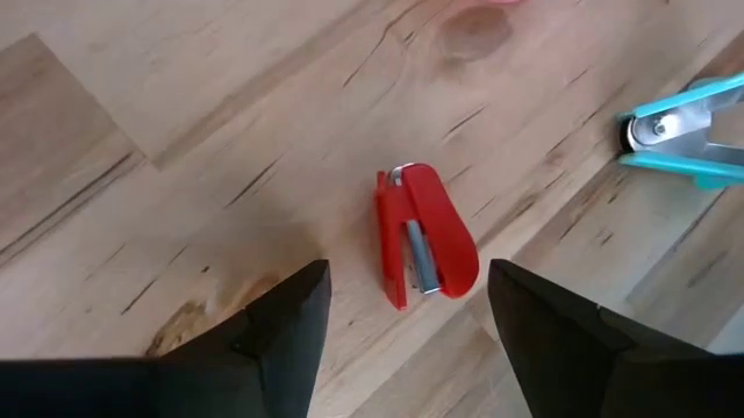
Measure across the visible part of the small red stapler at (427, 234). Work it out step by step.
Physical size ≈ 3.6 cm
Opposite edges: (420, 163), (433, 292)
Apparent size = √((433 - 420)² + (292 - 163)²) = 130 px
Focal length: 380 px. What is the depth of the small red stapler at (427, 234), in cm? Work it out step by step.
Depth = focal length × physical size / apparent size = 380 × 3.6 / 130 = 10.5 cm
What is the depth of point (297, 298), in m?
0.079
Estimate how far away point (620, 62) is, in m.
0.142
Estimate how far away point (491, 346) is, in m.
0.127
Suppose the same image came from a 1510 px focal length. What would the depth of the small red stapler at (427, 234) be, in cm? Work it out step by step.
Depth = focal length × physical size / apparent size = 1510 × 3.6 / 130 = 41.8 cm
